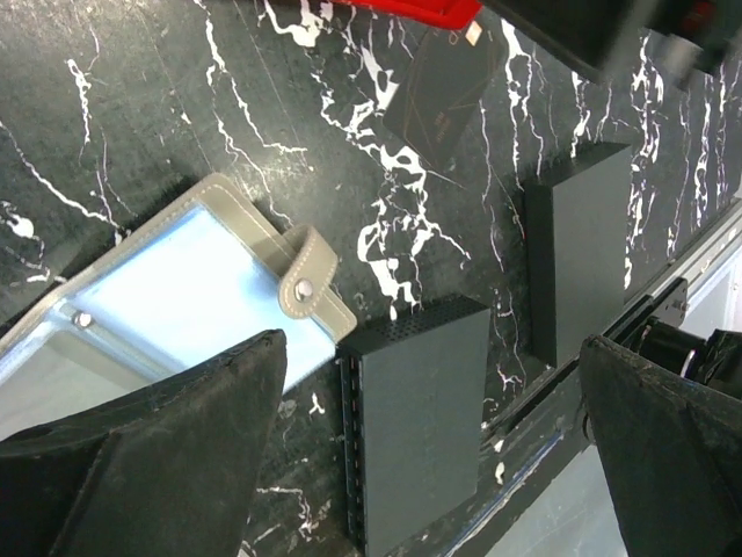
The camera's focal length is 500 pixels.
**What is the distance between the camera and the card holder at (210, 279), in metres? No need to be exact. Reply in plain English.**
The card holder has a depth from the camera of 0.20 m.

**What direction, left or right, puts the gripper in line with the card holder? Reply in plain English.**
The card holder lies to the gripper's left.

